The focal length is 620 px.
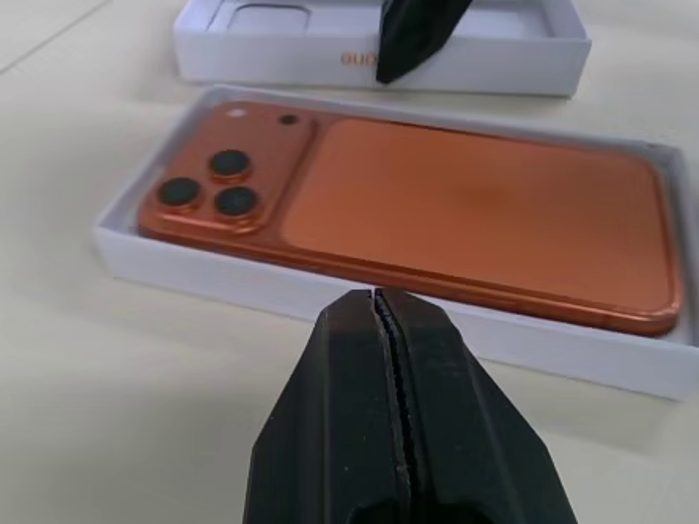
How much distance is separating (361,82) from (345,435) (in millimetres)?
240

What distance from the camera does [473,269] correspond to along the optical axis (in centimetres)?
17.2

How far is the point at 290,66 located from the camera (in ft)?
0.937

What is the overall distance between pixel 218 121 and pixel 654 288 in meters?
0.148

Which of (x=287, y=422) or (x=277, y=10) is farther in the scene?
(x=277, y=10)

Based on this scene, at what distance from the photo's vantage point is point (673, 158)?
9.16 inches

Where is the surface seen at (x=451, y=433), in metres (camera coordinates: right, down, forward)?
(0.010, 0.017, 0.064)

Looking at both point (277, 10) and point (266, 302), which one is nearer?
point (266, 302)

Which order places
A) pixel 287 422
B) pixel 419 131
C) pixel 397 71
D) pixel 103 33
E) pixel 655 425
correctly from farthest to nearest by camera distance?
1. pixel 103 33
2. pixel 397 71
3. pixel 419 131
4. pixel 655 425
5. pixel 287 422

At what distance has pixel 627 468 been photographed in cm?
16.0

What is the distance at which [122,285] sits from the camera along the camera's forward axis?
20.0cm

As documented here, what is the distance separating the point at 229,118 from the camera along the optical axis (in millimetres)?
219

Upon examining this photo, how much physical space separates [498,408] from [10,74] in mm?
311

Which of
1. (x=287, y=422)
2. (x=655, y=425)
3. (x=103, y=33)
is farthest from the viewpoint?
(x=103, y=33)

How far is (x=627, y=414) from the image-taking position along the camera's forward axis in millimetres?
170

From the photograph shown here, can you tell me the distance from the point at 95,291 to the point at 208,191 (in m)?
0.050

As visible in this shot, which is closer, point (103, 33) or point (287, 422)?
point (287, 422)

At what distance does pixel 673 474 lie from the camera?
6.24 inches

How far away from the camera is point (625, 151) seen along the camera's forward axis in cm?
21.6

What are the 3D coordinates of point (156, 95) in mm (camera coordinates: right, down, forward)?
(-90, -78, 283)

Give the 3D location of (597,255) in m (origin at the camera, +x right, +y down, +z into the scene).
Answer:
(0.069, -0.002, 0.178)

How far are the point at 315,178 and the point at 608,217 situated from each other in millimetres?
90

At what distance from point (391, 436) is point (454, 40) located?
0.747 feet
